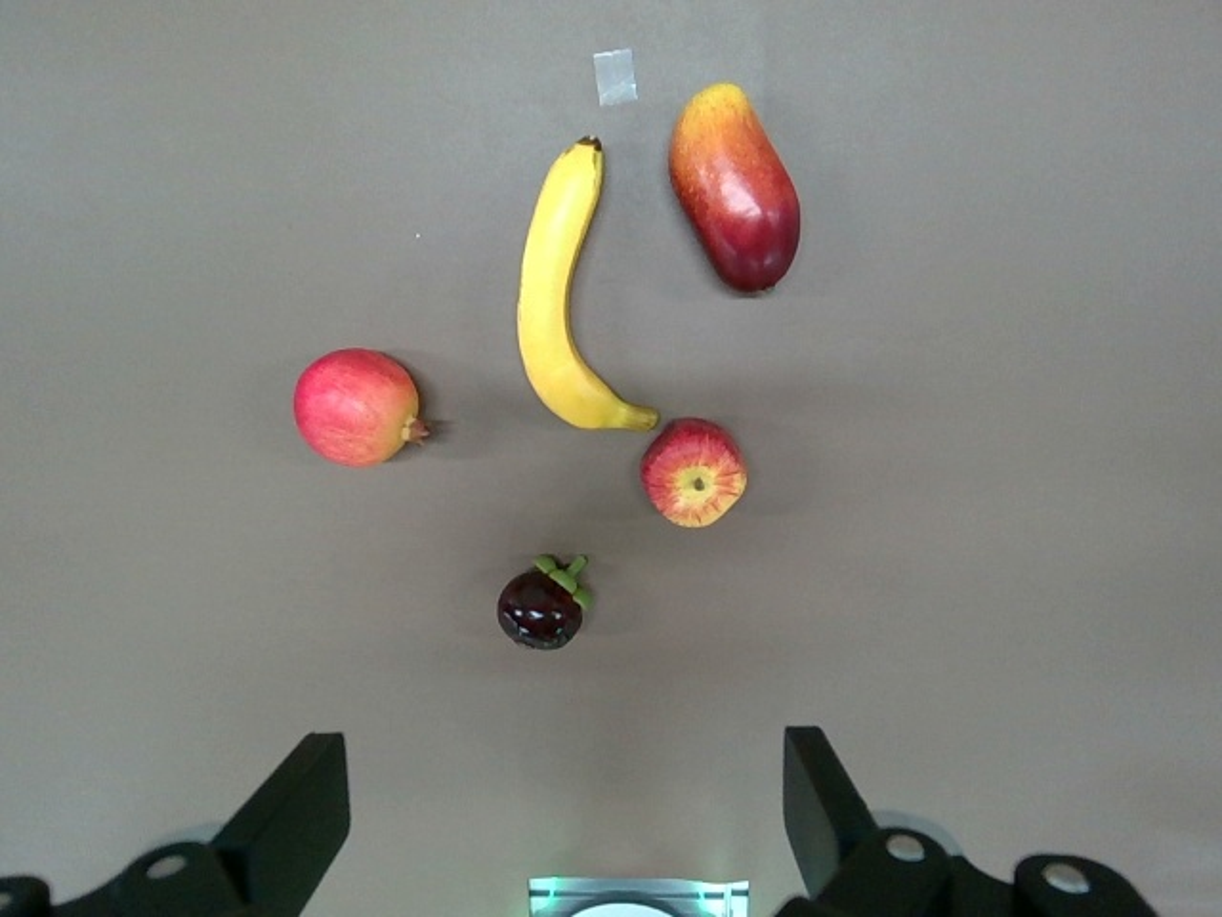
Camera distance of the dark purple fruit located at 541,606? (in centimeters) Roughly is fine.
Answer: It's roughly 52 cm from the lens.
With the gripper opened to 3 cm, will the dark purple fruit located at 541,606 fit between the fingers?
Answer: no
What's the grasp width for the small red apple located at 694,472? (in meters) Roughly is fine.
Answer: About 0.07 m across.
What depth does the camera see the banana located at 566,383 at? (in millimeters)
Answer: Roughly 488 mm.
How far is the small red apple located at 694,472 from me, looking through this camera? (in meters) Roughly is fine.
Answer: It's roughly 0.47 m from the lens.
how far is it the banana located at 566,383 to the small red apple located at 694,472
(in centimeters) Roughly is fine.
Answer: Roughly 10 cm in a straight line.
